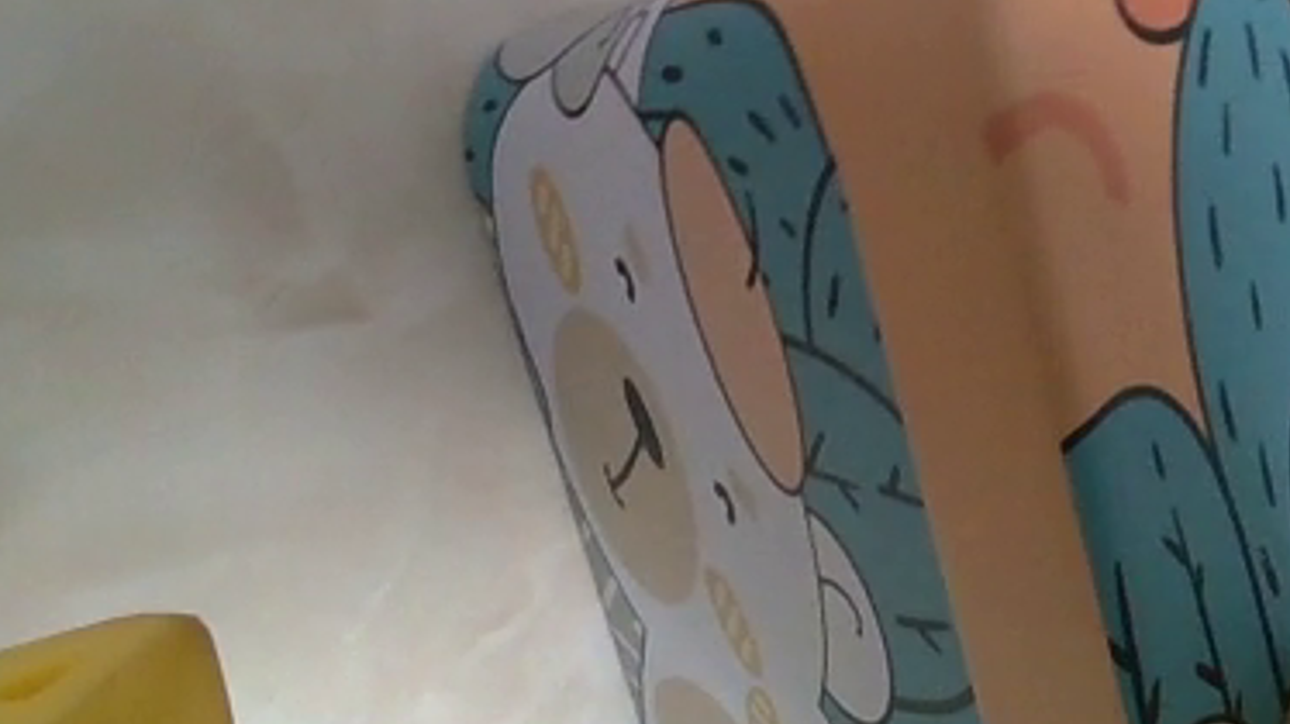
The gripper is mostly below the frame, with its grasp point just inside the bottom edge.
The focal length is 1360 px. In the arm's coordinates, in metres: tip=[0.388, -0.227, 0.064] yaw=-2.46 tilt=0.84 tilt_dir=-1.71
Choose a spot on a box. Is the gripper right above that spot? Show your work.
Box: pixel (1108, 277)
Where the gripper would land: (448, 578)
Error right in the image ~ 0.004 m
Error up in the image ~ 0.029 m
Image right, in the arm's axes = (cos(yaw), sin(yaw)) = (cos(-2.46), sin(-2.46)) = (-0.777, -0.630)
Image up, in the arm's axes = (-sin(yaw), cos(yaw)) = (0.630, -0.777)
Move = error right * image right + error up * image up = 0.004 * (-0.777, -0.630) + 0.029 * (0.630, -0.777) = (0.015, -0.025) m
Target = tip + move = (0.388, -0.227) + (0.015, -0.025) = (0.403, -0.252) m
Distance to move = sqrt(0.015**2 + (-0.025)**2) = 0.029 m
Lined up (within 0.02 m)? 0.029 >= 0.02, so no
